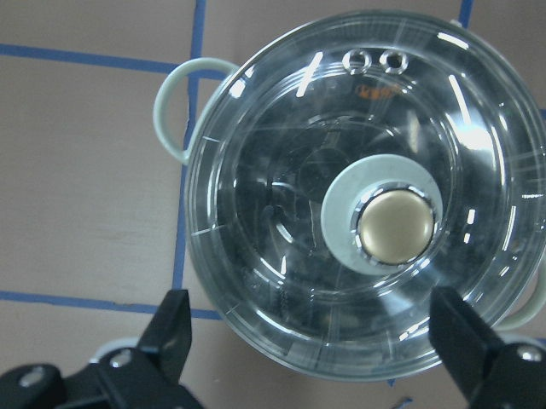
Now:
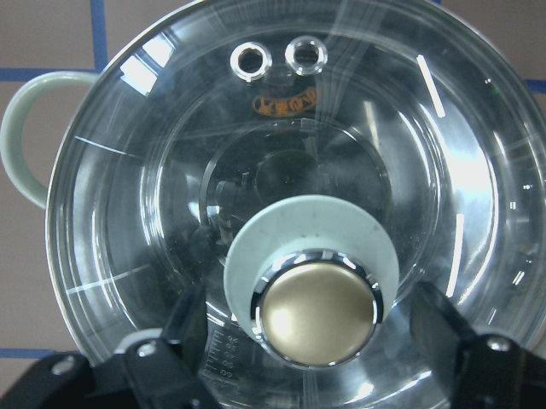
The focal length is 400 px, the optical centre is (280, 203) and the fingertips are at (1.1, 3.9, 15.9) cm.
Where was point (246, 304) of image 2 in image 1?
[339, 227]
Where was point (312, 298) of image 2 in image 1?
[393, 214]
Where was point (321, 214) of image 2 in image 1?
[396, 166]
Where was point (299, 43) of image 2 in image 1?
[390, 52]
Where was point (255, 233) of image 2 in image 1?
[349, 178]
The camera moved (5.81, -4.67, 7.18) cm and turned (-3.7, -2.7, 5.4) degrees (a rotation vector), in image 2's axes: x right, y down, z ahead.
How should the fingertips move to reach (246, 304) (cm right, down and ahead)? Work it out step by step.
In image 1: (339, 227)
Lens distortion: small
Without the rotation = (339, 227) rotated by (3.7, 2.7, -5.4) degrees = (359, 195)
Parallax in x = 359 - 246 = 113 px
Pixels from centre = 359 - 280 = 79 px
Depth = (focal length * move right - pixels from centre * move ahead) / parallax = (400 * 5.81 - 79 * 7.18) / 113 = (2324 - 567.22) / 113 = 1756.78 / 113 = 15.5 cm
Right of the camera = (x - centre x) * depth / focal length = (246 - 280) * 15.5 / 400 = -1.3 cm
Down from the camera = (y - centre y) * depth / focal length = (304 - 203) * 15.5 / 400 = 3.9 cm
Offset = (right, down, depth) - fingertips = (-1.3, 3.9, 15.5) - (1.1, 3.9, 15.9) = (-2.4, 0.0, -0.4) cm
Between the fingers? maybe
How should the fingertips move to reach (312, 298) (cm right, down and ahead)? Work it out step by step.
In image 1: (393, 214)
Lens distortion: small
Without the rotation = (393, 214) rotated by (3.7, 2.7, -5.4) degrees = (413, 176)
Parallax in y = 176 - 298 = -122 px
Pixels from centre = 176 - 203 = -27 px
Depth = (focal length * move down - pixels from centre * move ahead) / parallax = (400 * (-4.67) - (-27) * 7.18) / (-122) = (-1868 - (-193.86)) / (-122) = -1674.14 / (-122) = 13.7 cm
Right of the camera = (x - centre x) * depth / focal length = (312 - 280) * 13.7 / 400 = 1.1 cm
Down from the camera = (y - centre y) * depth / focal length = (298 - 203) * 13.7 / 400 = 3.3 cm
Offset = (right, down, depth) - fingertips = (1.1, 3.3, 13.7) - (1.1, 3.9, 15.9) = (0.0, -0.6, -2.2) cm
Between the fingers? yes
